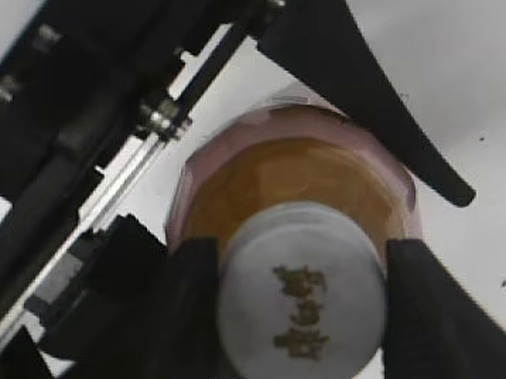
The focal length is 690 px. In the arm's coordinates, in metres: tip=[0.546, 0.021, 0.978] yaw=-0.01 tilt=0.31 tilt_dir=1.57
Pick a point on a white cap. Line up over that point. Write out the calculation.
White cap: at (303, 296)
Where the gripper would land: (304, 291)
Gap right in the picture: about 0.000 m
Gap up in the picture: about 0.003 m
Picture right, in the arm's axes = (cos(yaw), sin(yaw)) = (cos(-0.01), sin(-0.01)) = (1.000, -0.010)
Picture up, in the arm's axes = (-sin(yaw), cos(yaw)) = (0.010, 1.000)
Move = gap right * picture right + gap up * picture up = 0.000 * (1.000, -0.010) + 0.003 * (0.010, 1.000) = (0.000, 0.003) m
Goal = tip + move = (0.546, 0.021) + (0.000, 0.003) = (0.546, 0.024) m
Length of the move = sqrt(0.000^2 + 0.003^2) = 0.003 m
Lined up before the move (within 0.02 m)? 0.003 < 0.02, so yes
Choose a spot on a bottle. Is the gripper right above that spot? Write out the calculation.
Bottle: at (331, 190)
Where the gripper would land: (304, 291)
Gap right in the picture: about 0.006 m
Gap up in the picture: about 0.014 m
Picture right, in the arm's axes = (cos(yaw), sin(yaw)) = (cos(-0.01), sin(-0.01)) = (1.000, -0.010)
Picture up, in the arm's axes = (-sin(yaw), cos(yaw)) = (0.010, 1.000)
Move = gap right * picture right + gap up * picture up = 0.006 * (1.000, -0.010) + 0.014 * (0.010, 1.000) = (0.006, 0.014) m
Goal = tip + move = (0.546, 0.021) + (0.006, 0.014) = (0.552, 0.035) m
Length of the move = sqrt(0.006^2 + 0.014^2) = 0.015 m
Lined up (within 0.02 m)? 0.015 < 0.02, so yes
